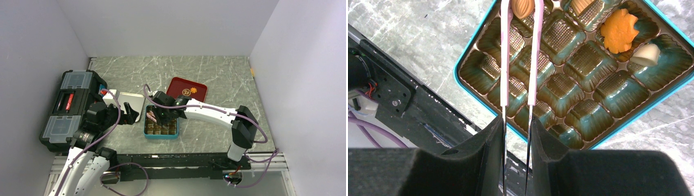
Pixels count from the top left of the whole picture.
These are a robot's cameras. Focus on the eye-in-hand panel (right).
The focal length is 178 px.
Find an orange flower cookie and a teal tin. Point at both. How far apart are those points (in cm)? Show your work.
Orange flower cookie: pixel (619, 30), depth ≈ 17.6 cm
Teal tin: pixel (472, 41), depth ≈ 18.9 cm
Gap in the image plane ≈ 15.1 cm
Depth gap = 18.9 - 17.6 = 1.3 cm
Distance = √(gap in the image plane² + depth gap²) = √(15.1² + 1.3²) = 15.2 cm
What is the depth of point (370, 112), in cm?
33.8
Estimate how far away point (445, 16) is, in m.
0.242
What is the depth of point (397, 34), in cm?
26.9
